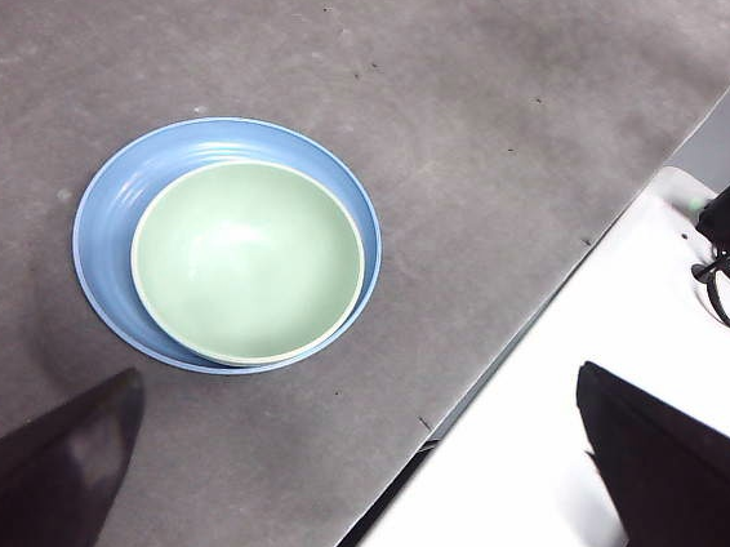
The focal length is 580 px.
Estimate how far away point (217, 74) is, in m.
0.496
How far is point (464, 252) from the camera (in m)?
0.459
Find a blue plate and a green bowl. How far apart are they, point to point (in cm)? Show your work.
Blue plate: pixel (145, 165), depth ≈ 41.9 cm
Green bowl: pixel (248, 256), depth ≈ 41.1 cm
Difference across the image ≈ 9.9 cm
Depth difference = 41.9 - 41.1 = 0.8 cm
Straight-line distance = √(difference across the image² + depth difference²) = √(9.9² + 0.8²) = 9.9 cm
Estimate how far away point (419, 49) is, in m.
0.573
